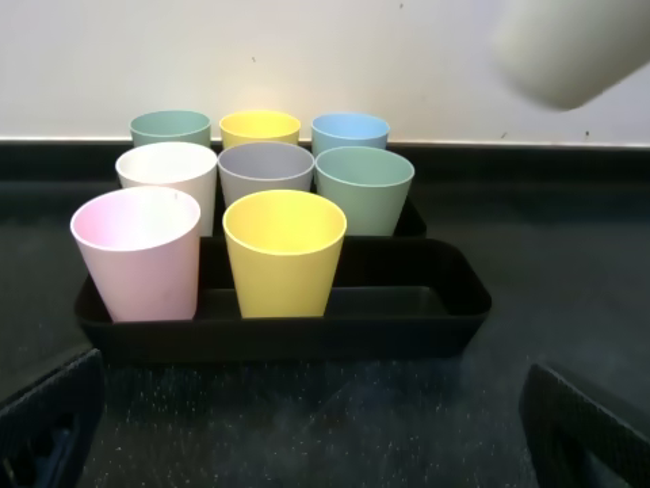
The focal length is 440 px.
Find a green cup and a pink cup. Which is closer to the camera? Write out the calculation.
Green cup: at (363, 189), depth ~ 33.4 cm
Pink cup: at (137, 251), depth ~ 24.2 cm
Depths: 24.2 < 33.4
Answer: pink cup
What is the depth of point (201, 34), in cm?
48.0
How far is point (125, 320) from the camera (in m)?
0.284
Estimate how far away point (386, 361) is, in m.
0.304
